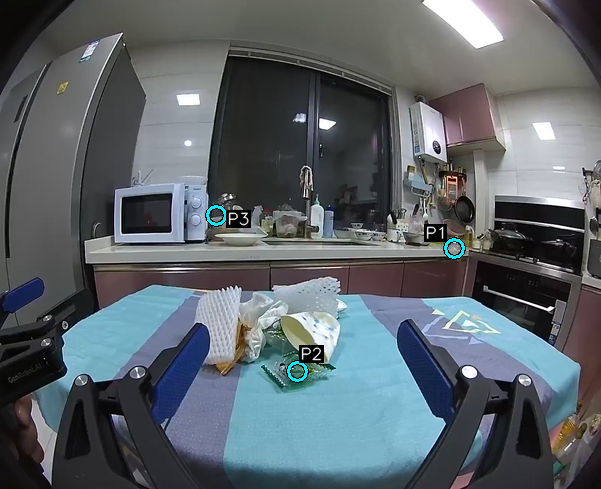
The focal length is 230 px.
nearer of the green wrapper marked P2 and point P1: The green wrapper marked P2.
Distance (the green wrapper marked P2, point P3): 1.119 m.
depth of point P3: 1.198 m.
